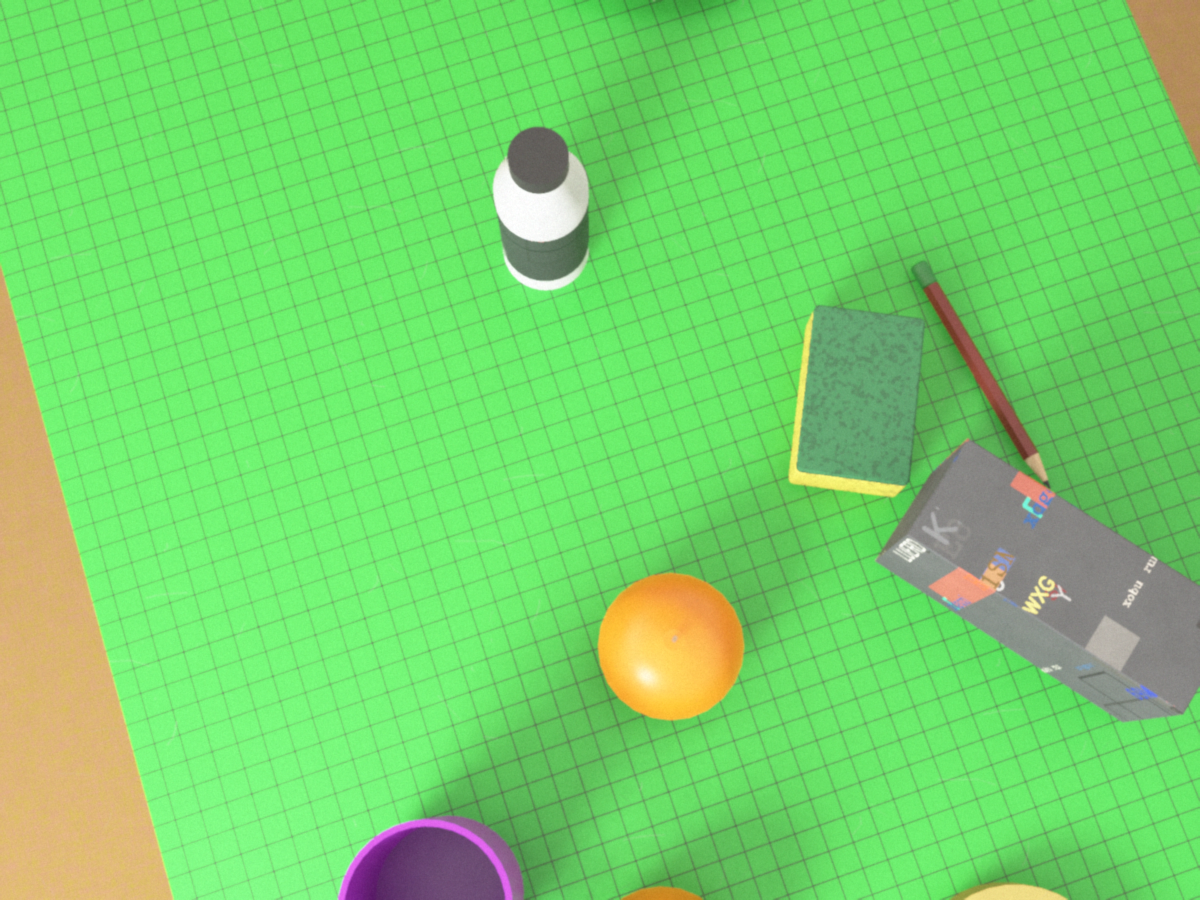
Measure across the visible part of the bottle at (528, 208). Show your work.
Physical size: about 4.7 cm
Edge pixels: (496, 210), (588, 205)
Apparent size = sqrt((588 - 496)^2 + (210 - 205)^2) = 92 px
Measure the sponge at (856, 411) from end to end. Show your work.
Physical size: about 9.7 cm
Edge pixels: (847, 490), (868, 311)
Apparent size = sqrt((868 - 847)^2 + (490 - 311)^2) = 180 px
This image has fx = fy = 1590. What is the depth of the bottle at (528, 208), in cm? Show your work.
Depth = focal length * physical size / apparent size = 1590 * 4.7 / 92 = 81.2 cm
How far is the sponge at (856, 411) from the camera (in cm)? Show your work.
Depth = focal length * physical size / apparent size = 1590 * 9.7 / 180 = 85.7 cm
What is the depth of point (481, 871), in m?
0.82
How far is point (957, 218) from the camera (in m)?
0.91
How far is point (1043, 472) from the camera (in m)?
0.87
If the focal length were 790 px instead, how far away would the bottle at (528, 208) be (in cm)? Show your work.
Depth = focal length * physical size / apparent size = 790 * 4.7 / 92 = 40.4 cm
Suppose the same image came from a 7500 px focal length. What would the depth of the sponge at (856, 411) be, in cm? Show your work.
Depth = focal length * physical size / apparent size = 7500 * 9.7 / 180 = 404.2 cm
